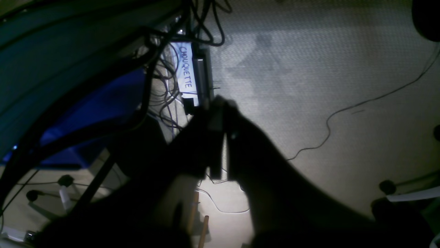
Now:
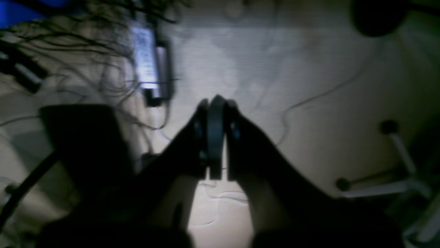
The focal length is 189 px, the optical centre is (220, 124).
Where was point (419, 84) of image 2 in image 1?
out of view
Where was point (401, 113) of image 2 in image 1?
out of view
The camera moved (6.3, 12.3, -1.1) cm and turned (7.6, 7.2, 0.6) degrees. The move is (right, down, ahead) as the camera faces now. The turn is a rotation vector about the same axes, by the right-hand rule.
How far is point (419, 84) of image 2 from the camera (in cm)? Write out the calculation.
Match in image 1: out of view, so can't triangulate
Depth by eye ~ 26.4 cm
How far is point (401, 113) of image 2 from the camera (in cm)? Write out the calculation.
Match in image 1: out of view, so can't triangulate
Depth by eye ~ 28.5 cm
